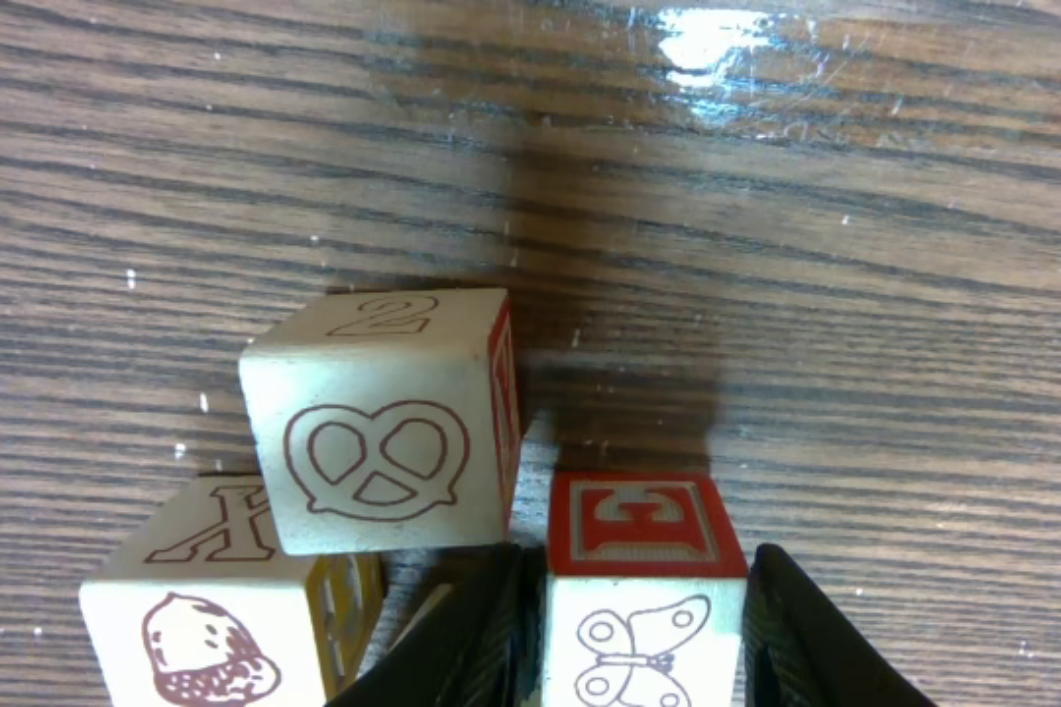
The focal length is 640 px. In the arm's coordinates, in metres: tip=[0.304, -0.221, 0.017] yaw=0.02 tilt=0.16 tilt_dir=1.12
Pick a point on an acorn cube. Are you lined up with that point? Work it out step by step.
Acorn cube: at (205, 633)
Where the gripper would land: (616, 581)
Gap right in the picture ≈ -0.058 m
Gap up in the picture ≈ -0.004 m
Picture right, in the arm's axes = (cos(yaw), sin(yaw)) = (cos(0.02), sin(0.02)) = (1.000, 0.020)
Picture up, in the arm's axes = (-sin(yaw), cos(yaw)) = (-0.020, 1.000)
Move = gap right · picture right + gap up · picture up = -0.058 · (1.000, 0.020) + (-0.004) · (-0.020, 1.000) = (-0.058, -0.005) m
Goal = tip + move = (0.304, -0.221) + (-0.058, -0.005) = (0.246, -0.226) m
Length of the move = √((-0.058)² + (-0.005)²) = 0.058 m
Lined up (within 0.02 m)? 0.058 ≥ 0.02, so no
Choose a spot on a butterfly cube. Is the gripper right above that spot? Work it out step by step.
Butterfly cube: at (645, 599)
Where the gripper would land: (616, 581)
Gap right in the picture ≈ 0.003 m
Gap up in the picture ≈ 0.004 m
Picture right, in the arm's axes = (cos(yaw), sin(yaw)) = (cos(0.02), sin(0.02)) = (1.000, 0.020)
Picture up, in the arm's axes = (-sin(yaw), cos(yaw)) = (-0.020, 1.000)
Move = gap right · picture right + gap up · picture up = 0.003 · (1.000, 0.020) + 0.004 · (-0.020, 1.000) = (0.003, 0.004) m
Goal = tip + move = (0.304, -0.221) + (0.003, 0.004) = (0.307, -0.217) m
Length of the move = √(0.003² + 0.004²) = 0.005 m
Lined up (within 0.02 m)? 0.005 < 0.02, so yes
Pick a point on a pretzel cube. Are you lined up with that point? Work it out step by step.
Pretzel cube: at (380, 448)
Where the gripper would land: (616, 581)
Gap right in the picture ≈ -0.030 m
Gap up in the picture ≈ 0.026 m
Picture right, in the arm's axes = (cos(yaw), sin(yaw)) = (cos(0.02), sin(0.02)) = (1.000, 0.020)
Picture up, in the arm's axes = (-sin(yaw), cos(yaw)) = (-0.020, 1.000)
Move = gap right · picture right + gap up · picture up = -0.030 · (1.000, 0.020) + 0.026 · (-0.020, 1.000) = (-0.031, 0.025) m
Goal = tip + move = (0.304, -0.221) + (-0.031, 0.025) = (0.273, -0.196) m
Length of the move = √((-0.031)² + 0.025²) = 0.040 m
Lined up (within 0.02 m)? 0.040 ≥ 0.02, so no
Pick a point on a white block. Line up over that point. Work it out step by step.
White block: at (415, 509)
Where the gripper would land: (616, 581)
Gap right in the picture ≈ -0.027 m
Gap up in the picture ≈ 0.017 m
Picture right, in the arm's axes = (cos(yaw), sin(yaw)) = (cos(0.02), sin(0.02)) = (1.000, 0.020)
Picture up, in the arm's axes = (-sin(yaw), cos(yaw)) = (-0.020, 1.000)
Move = gap right · picture right + gap up · picture up = -0.027 · (1.000, 0.020) + 0.017 · (-0.020, 1.000) = (-0.027, 0.016) m
Goal = tip + move = (0.304, -0.221) + (-0.027, 0.016) = (0.277, -0.205) m
Length of the move = √((-0.027)² + 0.016²) = 0.031 m
Already lined up (within 0.02 m)? 0.031 ≥ 0.02, so no
